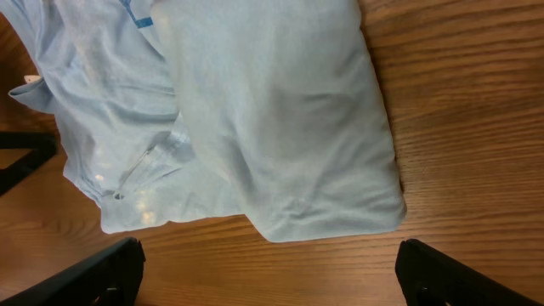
Q1. How far should you strafe to line up with the fabric located at (239, 76)? Answer in inches. Round it. Number only. Count right as positive.
A1. -1

Q2. Teleop check — nudging the hand 9 in forward, would it still be short of the fabric located at (239, 76)? Yes or no?
A2. no

